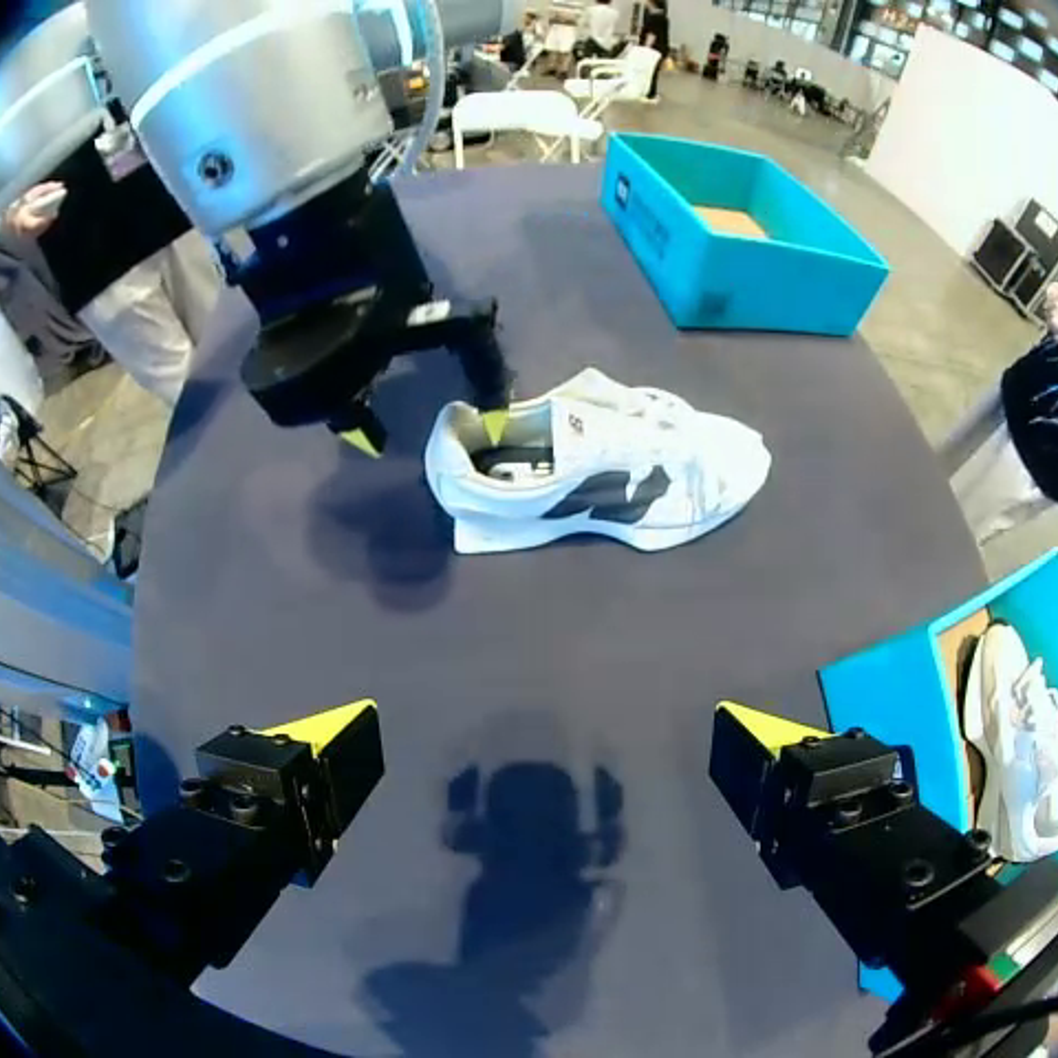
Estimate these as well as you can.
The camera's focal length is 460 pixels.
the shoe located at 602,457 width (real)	5.0 in
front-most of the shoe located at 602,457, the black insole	the shoe
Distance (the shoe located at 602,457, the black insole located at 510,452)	3.6 in
